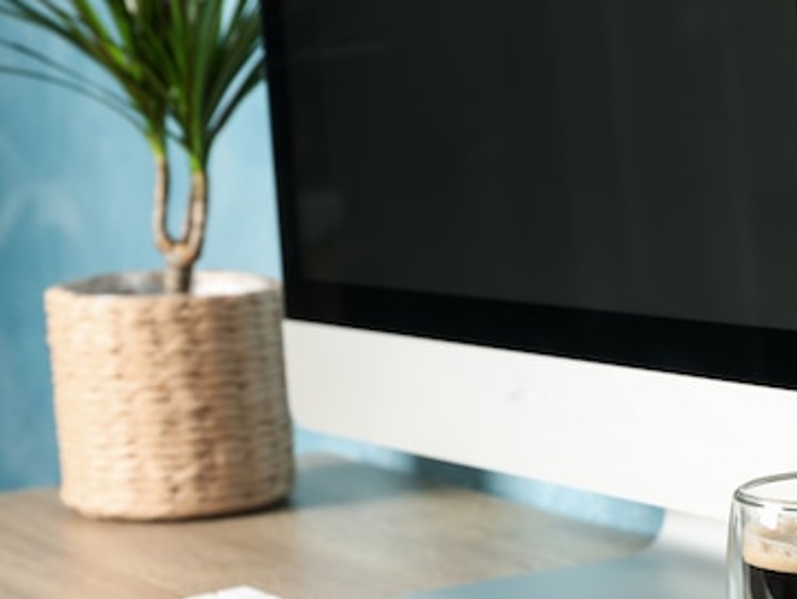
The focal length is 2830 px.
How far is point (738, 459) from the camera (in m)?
1.236
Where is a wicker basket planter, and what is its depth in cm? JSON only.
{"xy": [170, 395], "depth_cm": 161.2}
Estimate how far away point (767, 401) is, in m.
1.211
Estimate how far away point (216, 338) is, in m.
1.619
